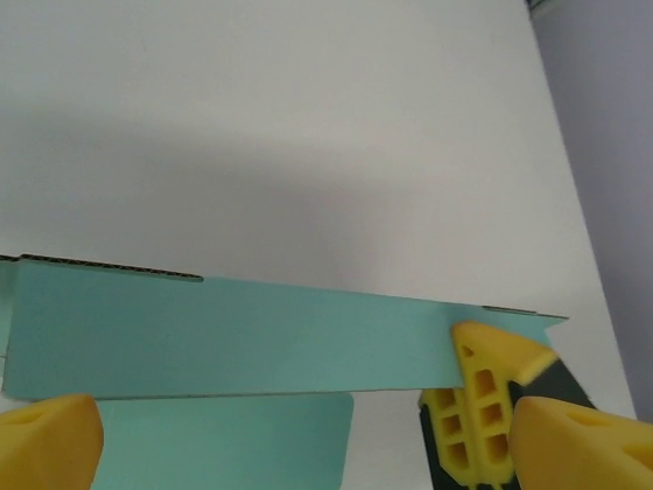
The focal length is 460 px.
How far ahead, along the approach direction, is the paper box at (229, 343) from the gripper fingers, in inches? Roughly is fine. Approx. 2 inches.
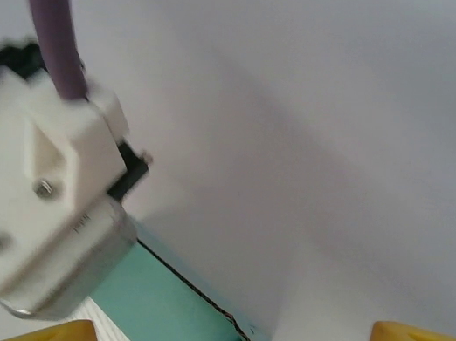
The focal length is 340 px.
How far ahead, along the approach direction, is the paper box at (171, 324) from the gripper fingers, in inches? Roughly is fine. Approx. 2 inches.
